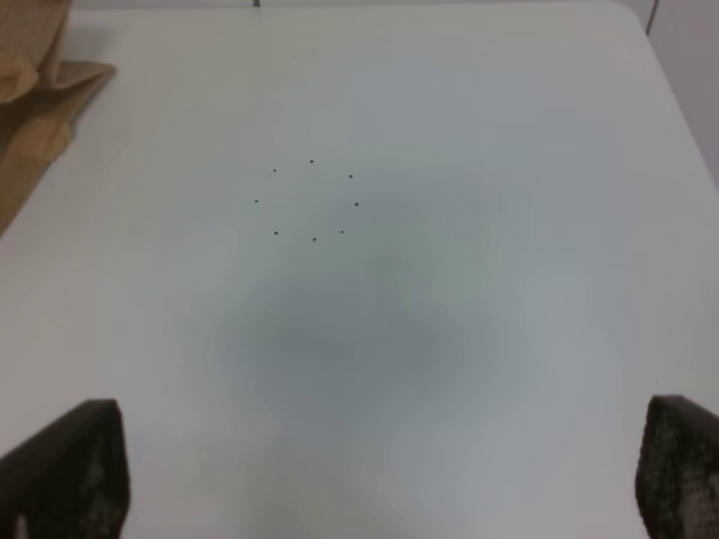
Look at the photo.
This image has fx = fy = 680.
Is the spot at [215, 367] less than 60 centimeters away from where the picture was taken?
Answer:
yep
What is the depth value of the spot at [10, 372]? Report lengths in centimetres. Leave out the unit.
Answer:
38.0
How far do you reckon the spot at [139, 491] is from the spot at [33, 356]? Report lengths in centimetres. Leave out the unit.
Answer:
10.8
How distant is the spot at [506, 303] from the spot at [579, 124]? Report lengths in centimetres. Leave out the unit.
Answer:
19.3
